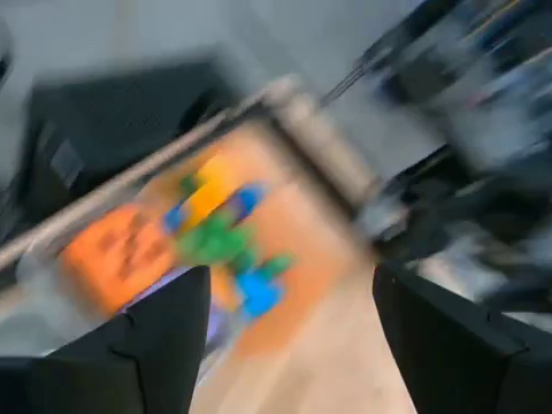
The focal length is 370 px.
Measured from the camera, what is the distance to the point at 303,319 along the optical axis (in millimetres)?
547

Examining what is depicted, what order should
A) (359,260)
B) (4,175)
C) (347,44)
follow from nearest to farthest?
(359,260) → (4,175) → (347,44)

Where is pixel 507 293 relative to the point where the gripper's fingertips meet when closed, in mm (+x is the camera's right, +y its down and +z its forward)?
(190, 53, 211)

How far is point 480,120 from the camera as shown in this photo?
98.1 centimetres

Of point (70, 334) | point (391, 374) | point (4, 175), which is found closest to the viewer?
point (70, 334)

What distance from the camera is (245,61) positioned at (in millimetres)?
2089

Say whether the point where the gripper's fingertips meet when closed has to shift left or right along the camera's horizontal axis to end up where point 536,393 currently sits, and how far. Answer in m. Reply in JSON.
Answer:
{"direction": "right", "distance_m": 0.032}

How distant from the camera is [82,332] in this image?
30.7 centimetres

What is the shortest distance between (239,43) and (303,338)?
6.471 feet

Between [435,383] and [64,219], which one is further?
[64,219]

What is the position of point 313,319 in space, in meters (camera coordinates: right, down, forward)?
(0.055, 0.167, 0.558)

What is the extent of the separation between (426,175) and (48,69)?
53.39 inches

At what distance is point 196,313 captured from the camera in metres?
0.088

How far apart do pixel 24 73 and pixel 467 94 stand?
4.721ft

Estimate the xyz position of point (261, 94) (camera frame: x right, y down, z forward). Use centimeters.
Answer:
(-2.7, -20.6, 68.7)

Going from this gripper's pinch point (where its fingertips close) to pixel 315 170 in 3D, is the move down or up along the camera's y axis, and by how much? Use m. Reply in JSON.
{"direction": "up", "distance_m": 0.088}

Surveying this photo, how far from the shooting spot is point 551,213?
0.348 meters

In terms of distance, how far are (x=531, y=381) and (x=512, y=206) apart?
361 millimetres

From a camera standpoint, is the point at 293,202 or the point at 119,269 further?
the point at 293,202

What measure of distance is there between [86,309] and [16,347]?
71mm

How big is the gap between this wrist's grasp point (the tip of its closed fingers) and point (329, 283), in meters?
0.514

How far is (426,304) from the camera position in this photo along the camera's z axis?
0.080 meters

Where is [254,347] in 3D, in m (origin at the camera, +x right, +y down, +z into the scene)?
(-0.028, 0.182, 0.478)

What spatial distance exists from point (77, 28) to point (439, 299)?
5.998ft

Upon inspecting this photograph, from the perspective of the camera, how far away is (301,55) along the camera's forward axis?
247.7 centimetres

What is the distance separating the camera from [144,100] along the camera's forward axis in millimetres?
875

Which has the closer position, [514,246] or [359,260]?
[514,246]
